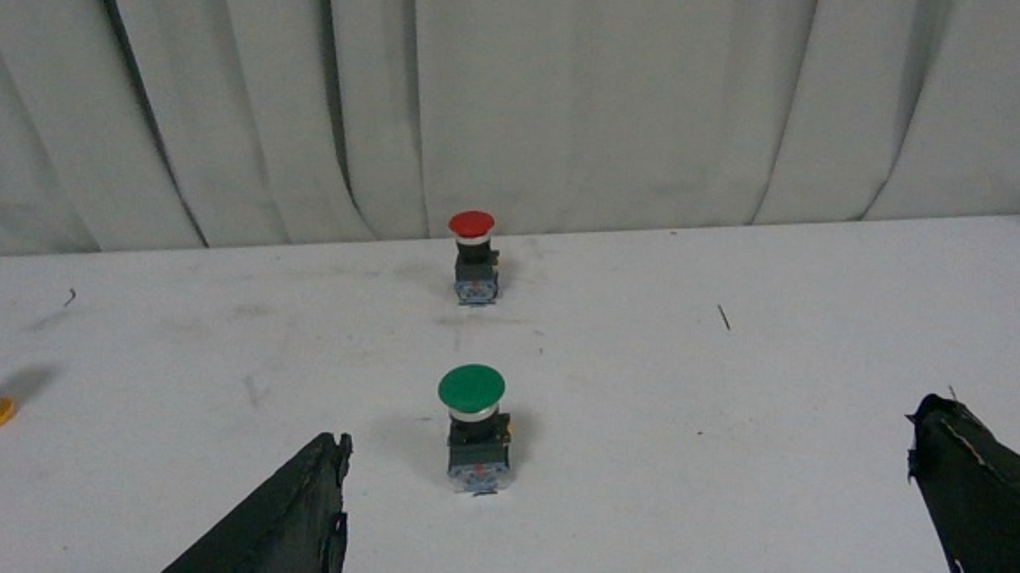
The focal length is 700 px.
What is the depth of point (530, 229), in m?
0.71
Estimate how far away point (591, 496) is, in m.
0.42
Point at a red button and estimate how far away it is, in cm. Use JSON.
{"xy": [470, 225], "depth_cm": 57.8}
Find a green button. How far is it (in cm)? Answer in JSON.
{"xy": [470, 389], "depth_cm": 39.5}
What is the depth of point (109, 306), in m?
0.62
